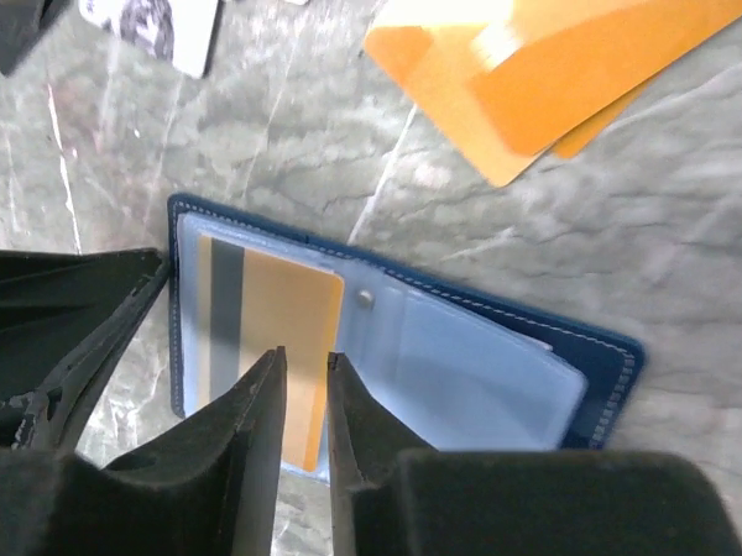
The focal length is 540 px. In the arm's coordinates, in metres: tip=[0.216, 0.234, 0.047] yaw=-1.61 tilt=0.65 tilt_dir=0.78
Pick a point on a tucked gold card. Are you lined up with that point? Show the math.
Tucked gold card: at (270, 299)
Going straight down, the gripper lands at: (356, 314)
Gap right in the picture ~ -0.031 m
Gap up in the picture ~ 0.000 m
Picture right, in the arm's axes = (cos(yaw), sin(yaw)) = (cos(-1.61), sin(-1.61)) = (-0.039, -0.999)
Picture up, in the arm's axes = (-sin(yaw), cos(yaw)) = (0.999, -0.039)
Move = gap right * picture right + gap up * picture up = -0.031 * (-0.039, -0.999) + 0.000 * (0.999, -0.039) = (0.001, 0.031) m
Target = tip + move = (0.216, 0.234) + (0.001, 0.031) = (0.217, 0.265) m
Length of the move = sqrt(0.001**2 + 0.031**2) = 0.031 m
Lined up (within 0.02 m)? 0.031 >= 0.02, so no
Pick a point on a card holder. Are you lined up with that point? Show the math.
Card holder: at (470, 377)
Going straight down, the gripper lands at: (356, 314)
Gap right in the picture ~ 0.039 m
Gap up in the picture ~ -0.013 m
Picture right, in the arm's axes = (cos(yaw), sin(yaw)) = (cos(-1.61), sin(-1.61)) = (-0.039, -0.999)
Picture up, in the arm's axes = (-sin(yaw), cos(yaw)) = (0.999, -0.039)
Move = gap right * picture right + gap up * picture up = 0.039 * (-0.039, -0.999) + (-0.013) * (0.999, -0.039) = (-0.015, -0.038) m
Target = tip + move = (0.216, 0.234) + (-0.015, -0.038) = (0.201, 0.196) m
Length of the move = sqrt((-0.015)**2 + (-0.038)**2) = 0.041 m
Lined up (within 0.02 m)? 0.041 >= 0.02, so no
